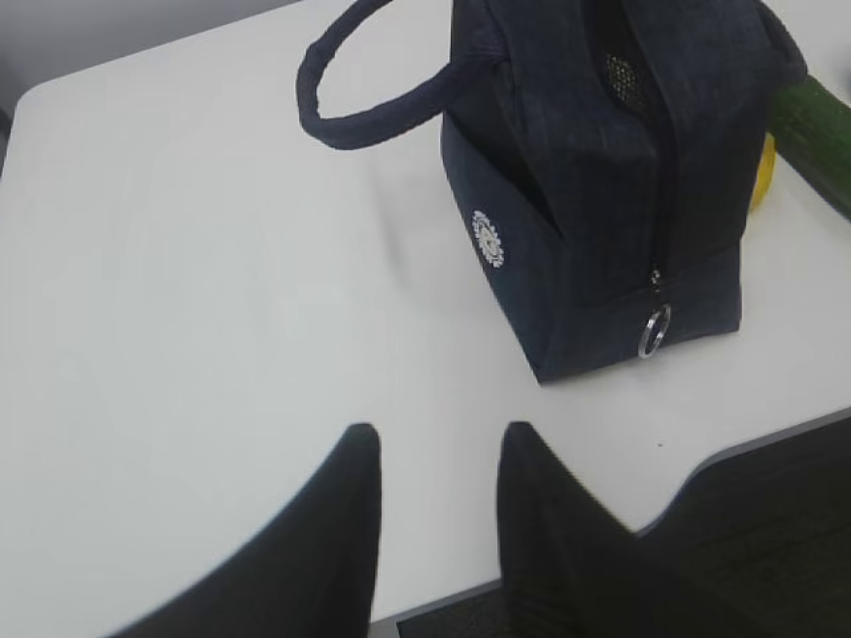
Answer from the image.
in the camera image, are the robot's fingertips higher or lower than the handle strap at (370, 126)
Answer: Lower.
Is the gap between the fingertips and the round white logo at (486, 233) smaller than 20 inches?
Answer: Yes.
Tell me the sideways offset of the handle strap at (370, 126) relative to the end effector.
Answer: Left: 3.0 centimeters.
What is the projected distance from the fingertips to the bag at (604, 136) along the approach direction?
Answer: 17.1 centimeters.
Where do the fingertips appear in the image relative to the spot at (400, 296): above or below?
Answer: Below.
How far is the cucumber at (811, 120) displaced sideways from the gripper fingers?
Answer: Right: 24.4 centimeters.
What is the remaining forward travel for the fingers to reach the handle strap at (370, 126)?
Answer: 21.3 centimeters.
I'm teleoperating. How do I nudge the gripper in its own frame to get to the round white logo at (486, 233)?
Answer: Right: 3.1 centimeters; down: 3.0 centimeters; forward: 27.1 centimeters.
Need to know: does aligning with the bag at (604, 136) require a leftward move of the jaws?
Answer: No.
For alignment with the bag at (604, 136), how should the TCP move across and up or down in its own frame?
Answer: Right: 6.9 centimeters; up: 3.8 centimeters.
